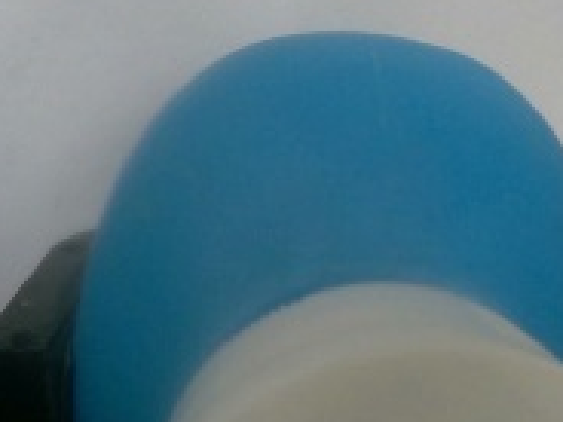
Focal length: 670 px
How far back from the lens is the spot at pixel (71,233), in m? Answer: 0.219 m
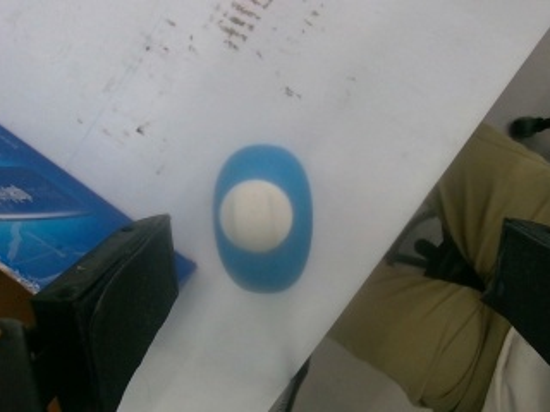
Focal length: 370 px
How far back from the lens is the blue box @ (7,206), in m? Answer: 0.250 m
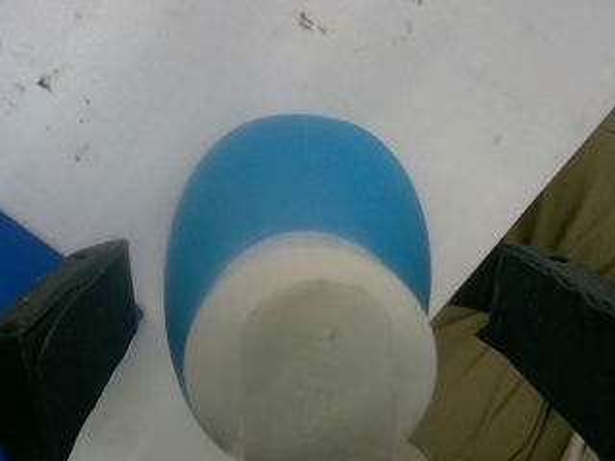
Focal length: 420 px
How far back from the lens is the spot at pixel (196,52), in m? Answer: 0.219 m
